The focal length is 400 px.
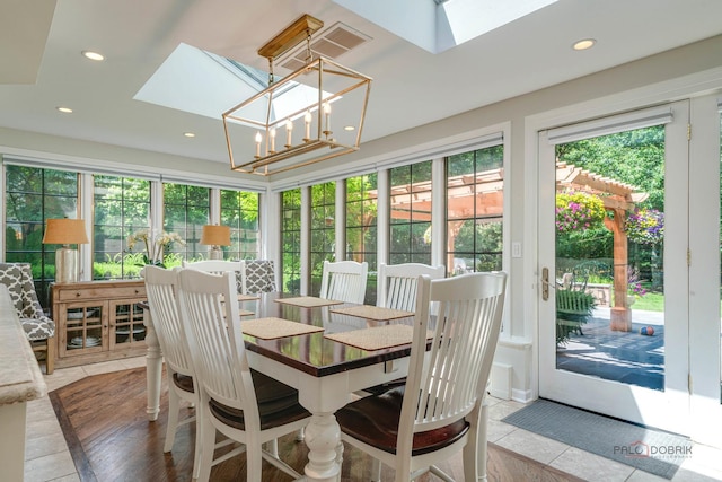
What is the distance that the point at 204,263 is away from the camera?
302 cm

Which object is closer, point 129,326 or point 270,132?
point 270,132

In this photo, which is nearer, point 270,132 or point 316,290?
point 270,132

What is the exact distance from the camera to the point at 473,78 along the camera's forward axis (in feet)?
9.22

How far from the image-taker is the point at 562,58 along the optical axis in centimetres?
252

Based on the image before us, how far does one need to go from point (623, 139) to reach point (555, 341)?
59.0 inches

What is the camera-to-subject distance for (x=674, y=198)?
246 cm

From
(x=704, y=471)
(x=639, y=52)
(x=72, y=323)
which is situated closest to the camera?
(x=704, y=471)

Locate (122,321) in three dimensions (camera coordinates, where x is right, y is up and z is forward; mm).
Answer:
(-2531, -850, 4273)

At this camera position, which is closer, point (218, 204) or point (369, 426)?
point (369, 426)

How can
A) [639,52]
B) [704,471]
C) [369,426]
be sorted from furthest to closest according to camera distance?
1. [639,52]
2. [704,471]
3. [369,426]

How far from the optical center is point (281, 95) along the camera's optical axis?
3861 millimetres

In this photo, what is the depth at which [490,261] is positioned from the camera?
3.44 meters

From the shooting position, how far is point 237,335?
1437mm

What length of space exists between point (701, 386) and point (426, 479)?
1.73 m

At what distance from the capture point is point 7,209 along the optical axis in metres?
4.09

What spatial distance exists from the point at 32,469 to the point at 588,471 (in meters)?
2.82

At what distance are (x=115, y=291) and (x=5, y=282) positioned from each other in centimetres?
87

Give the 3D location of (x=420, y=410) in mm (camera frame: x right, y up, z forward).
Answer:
(195, -557, 1325)

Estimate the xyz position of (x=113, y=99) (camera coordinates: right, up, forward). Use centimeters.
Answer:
(-199, 113, 323)

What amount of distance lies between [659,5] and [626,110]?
777 mm

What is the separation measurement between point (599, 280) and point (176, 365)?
276cm

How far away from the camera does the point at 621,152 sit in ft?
8.96
